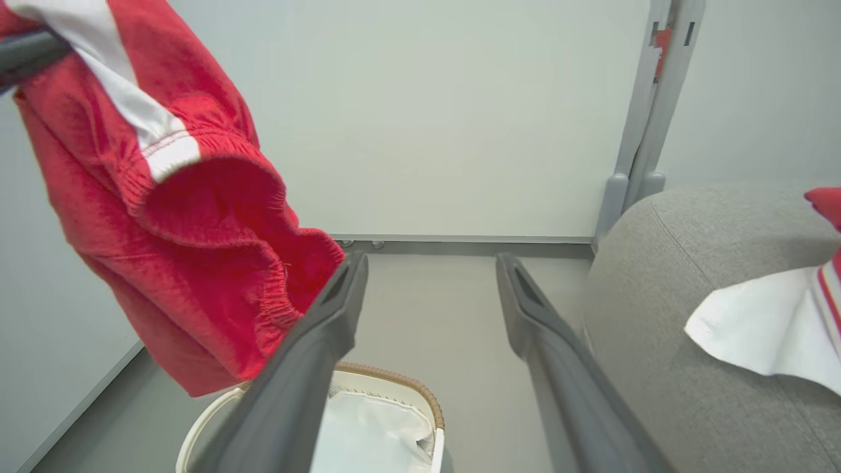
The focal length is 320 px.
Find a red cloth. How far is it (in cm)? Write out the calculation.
Location: (167, 191)
Edge pixels: (63, 229), (248, 109)
Size in the image = sqrt((248 - 63)^2 + (229 - 109)^2) = 221 px
Real size: about 10.4 cm
Depth = focal length * real size / size in the image = 320 * 10.4 / 221 = 15.1 cm
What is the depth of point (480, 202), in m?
0.737
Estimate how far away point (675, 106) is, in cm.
56.6
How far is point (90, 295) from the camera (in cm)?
53.5
